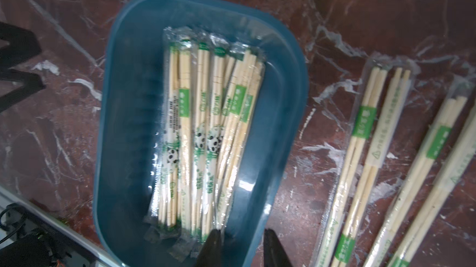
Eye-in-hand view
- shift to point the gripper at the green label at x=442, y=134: Right: 16.2 cm; up: 1.9 cm.
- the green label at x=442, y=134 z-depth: 14.9 cm.
